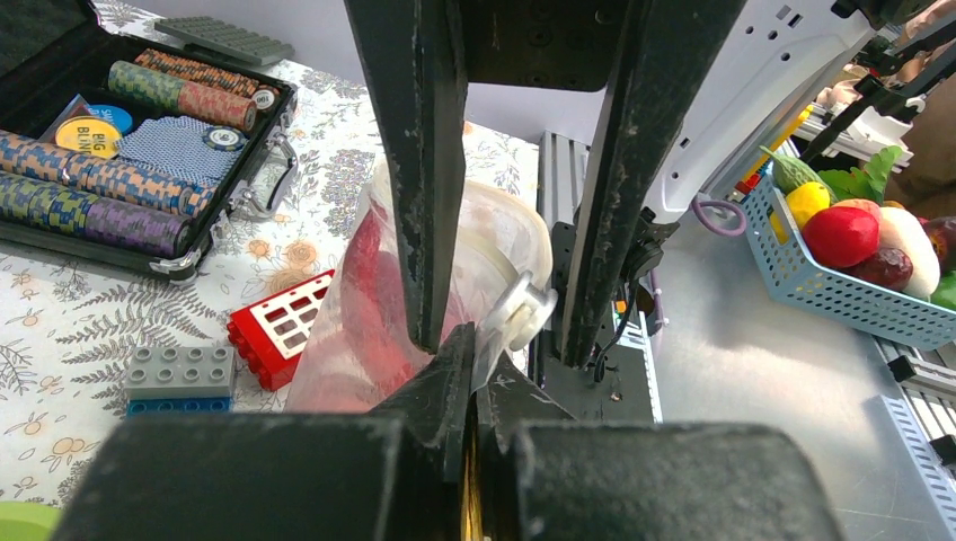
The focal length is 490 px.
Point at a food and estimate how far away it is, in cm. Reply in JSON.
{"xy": [841, 231], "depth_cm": 59.5}
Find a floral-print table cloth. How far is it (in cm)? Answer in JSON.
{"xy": [88, 310], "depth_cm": 37.8}
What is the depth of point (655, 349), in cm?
53.9
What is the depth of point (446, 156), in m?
0.101
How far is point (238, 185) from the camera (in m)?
0.459
